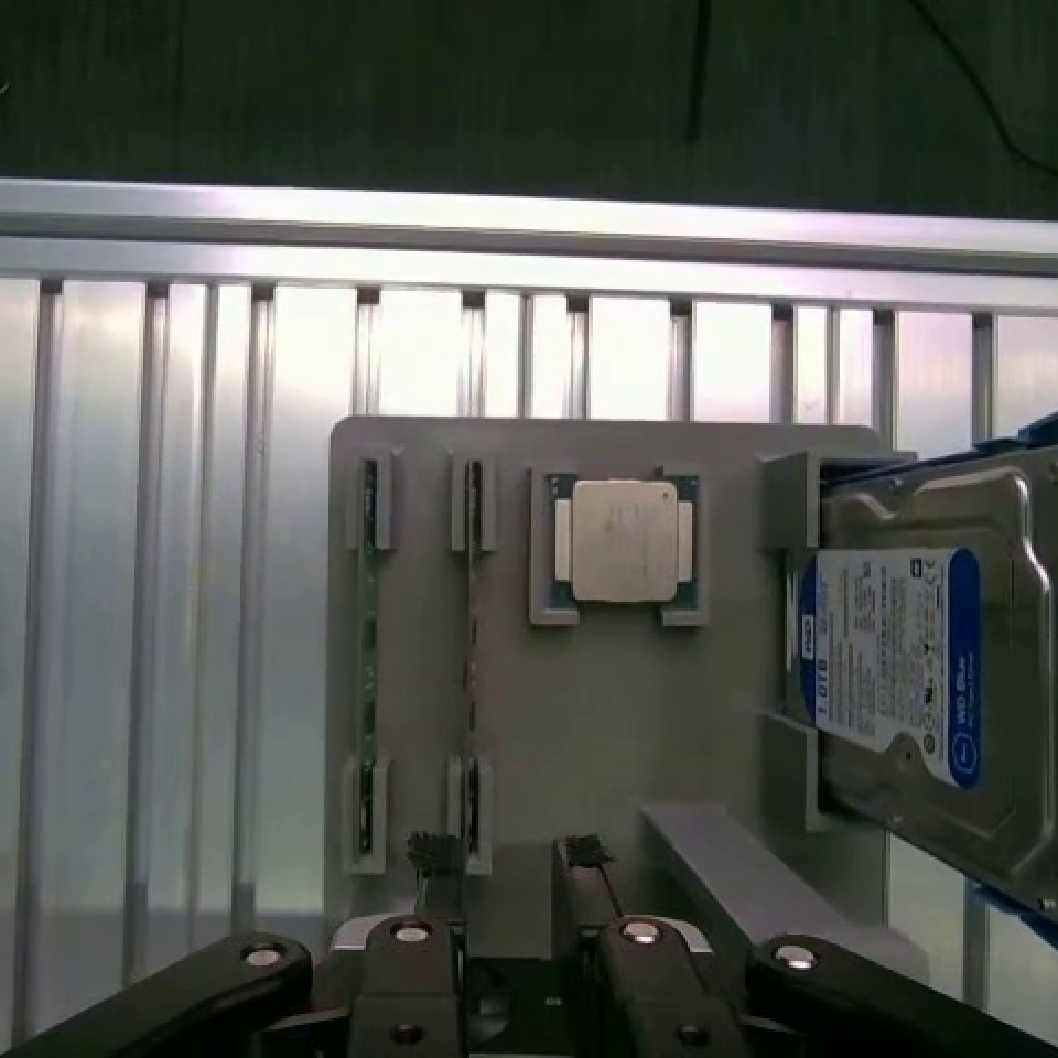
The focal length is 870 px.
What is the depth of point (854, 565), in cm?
26.7
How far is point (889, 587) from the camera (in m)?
0.25
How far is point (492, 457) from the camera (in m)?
0.32
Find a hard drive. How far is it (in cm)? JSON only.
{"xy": [977, 688], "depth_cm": 20.6}
